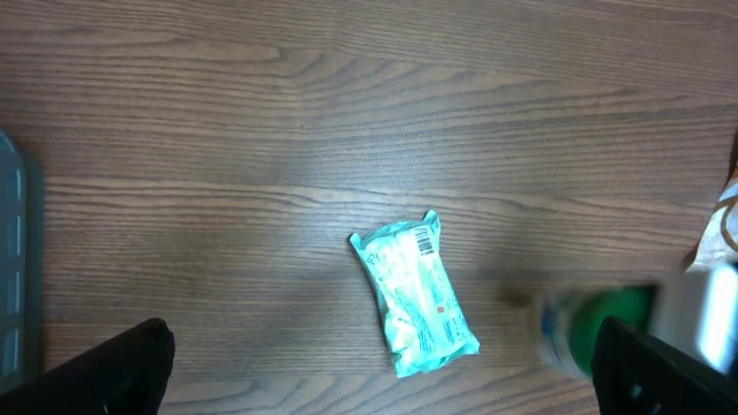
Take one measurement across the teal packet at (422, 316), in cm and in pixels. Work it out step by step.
Physical size ≈ 12.5 cm
Edges: (392, 224), (439, 367)
Size in the image = √((439 − 392)² + (367 − 224)²) = 151 px
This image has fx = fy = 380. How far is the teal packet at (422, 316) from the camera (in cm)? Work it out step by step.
Distance = focal length × physical size / size in the image = 380 × 12.5 / 151 = 31.5 cm
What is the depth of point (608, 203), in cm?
38.2
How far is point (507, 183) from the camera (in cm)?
36.2
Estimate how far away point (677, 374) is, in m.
0.07
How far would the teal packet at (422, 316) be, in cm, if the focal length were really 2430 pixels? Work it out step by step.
Distance = focal length × physical size / size in the image = 2430 × 12.5 / 151 = 201.2 cm
